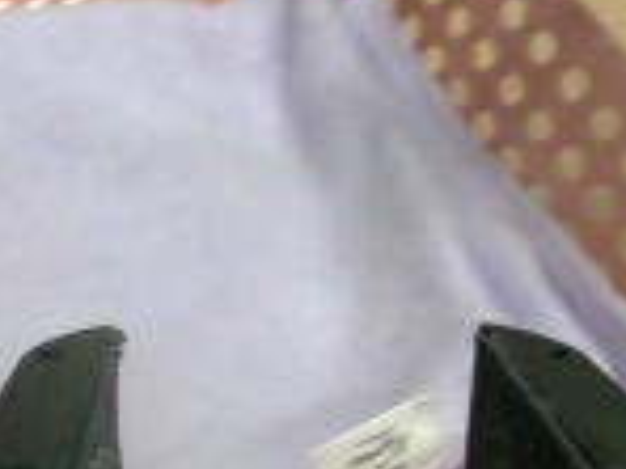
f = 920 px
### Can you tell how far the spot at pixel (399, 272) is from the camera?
Approx. 9.9 in.

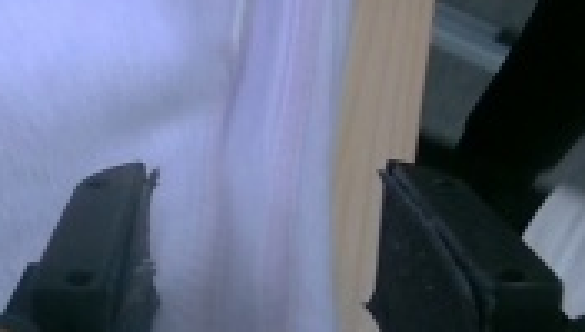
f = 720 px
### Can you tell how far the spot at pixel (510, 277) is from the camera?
Approx. 3.0 in.

